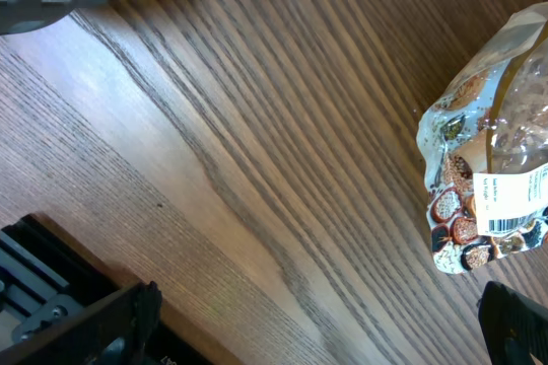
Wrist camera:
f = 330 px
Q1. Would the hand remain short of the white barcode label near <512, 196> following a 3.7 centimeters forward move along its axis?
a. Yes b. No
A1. a. Yes

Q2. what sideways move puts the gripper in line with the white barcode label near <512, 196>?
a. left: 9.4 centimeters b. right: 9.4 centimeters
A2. b. right: 9.4 centimeters

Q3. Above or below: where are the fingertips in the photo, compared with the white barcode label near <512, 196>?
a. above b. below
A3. b. below

